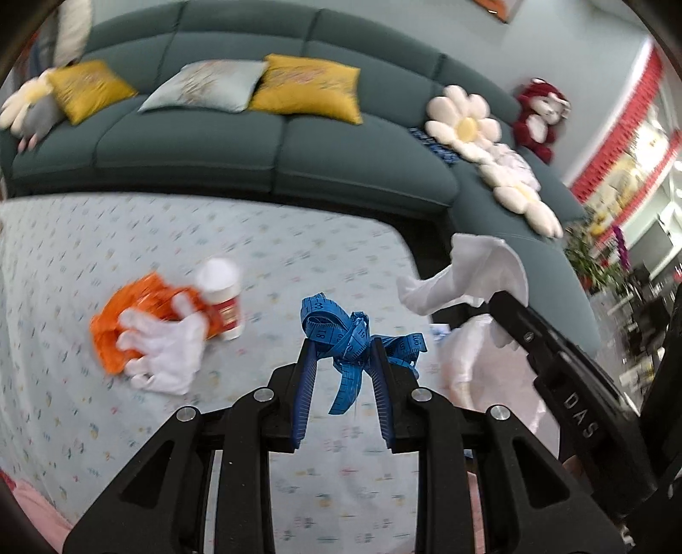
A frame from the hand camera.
Prompt: What's the z-distance of point <449, 151> from the camera in meters? A rough figure will do.
Response: 1.09

Prompt: closest to cam between point <443, 149> and point <401, 313>?
Response: point <401, 313>

Prompt: Check if point <267, 370> is closer to camera than point <278, 400>. Yes or no?
Response: no

Prompt: Judge whether point <279, 148> lies more than 1 m away from the camera. Yes or no?
Response: no

